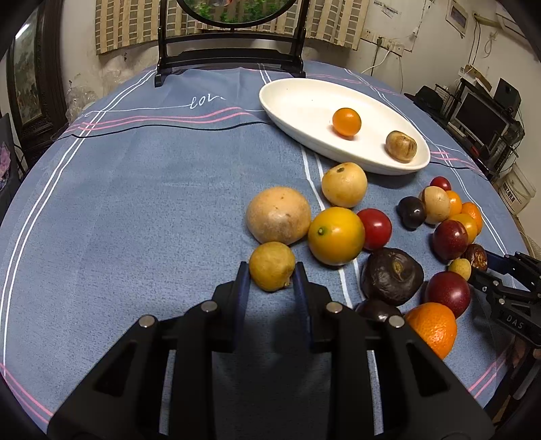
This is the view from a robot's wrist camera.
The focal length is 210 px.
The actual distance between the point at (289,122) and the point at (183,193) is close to 120 millimetres.
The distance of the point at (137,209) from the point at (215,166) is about 80 millimetres.
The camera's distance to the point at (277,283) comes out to 112 millimetres.
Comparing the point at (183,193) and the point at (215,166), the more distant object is the point at (215,166).
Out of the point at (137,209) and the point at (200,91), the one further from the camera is the point at (200,91).
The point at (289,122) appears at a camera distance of 190 millimetres.
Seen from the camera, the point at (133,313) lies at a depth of 97 millimetres.
